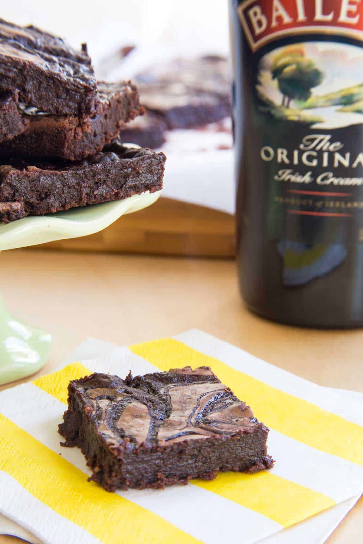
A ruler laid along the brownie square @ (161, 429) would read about 7.3 cm.
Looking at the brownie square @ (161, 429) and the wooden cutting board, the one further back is the wooden cutting board.
